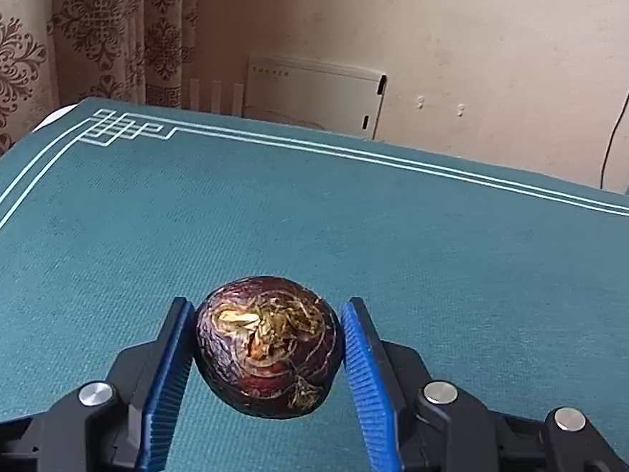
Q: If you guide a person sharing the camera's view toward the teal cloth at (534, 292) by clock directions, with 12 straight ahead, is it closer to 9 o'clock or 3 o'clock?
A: 3 o'clock.
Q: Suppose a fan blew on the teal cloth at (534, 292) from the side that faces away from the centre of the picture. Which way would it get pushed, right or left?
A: Left.
